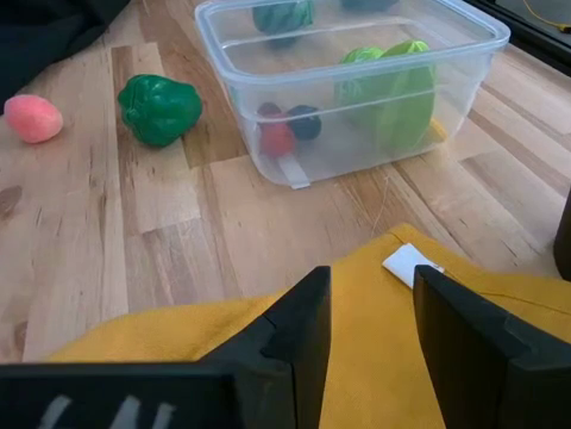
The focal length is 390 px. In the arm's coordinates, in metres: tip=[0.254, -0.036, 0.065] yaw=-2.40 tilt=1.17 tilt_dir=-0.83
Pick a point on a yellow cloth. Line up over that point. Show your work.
Yellow cloth: at (378, 391)
Spot straight below the gripper: (362, 391)
Gap right in the image ≈ 0.006 m
Gap up in the image ≈ 0.001 m
Image right, in the arm's axes = (cos(yaw), sin(yaw)) = (cos(-2.40), sin(-2.40)) = (-0.737, -0.675)
Image up, in the arm's axes = (-sin(yaw), cos(yaw)) = (0.675, -0.737)
Move = gap right × image right + gap up × image up = 0.006 × (-0.737, -0.675) + 0.001 × (0.675, -0.737) = (-0.004, -0.005) m
Goal = tip + move = (0.254, -0.036) + (-0.004, -0.005) = (0.250, -0.041) m
Distance to move = √((-0.004)² + (-0.005)²) = 0.006 m
Lined up before moving (within 0.02 m)? 0.006 < 0.02, so yes
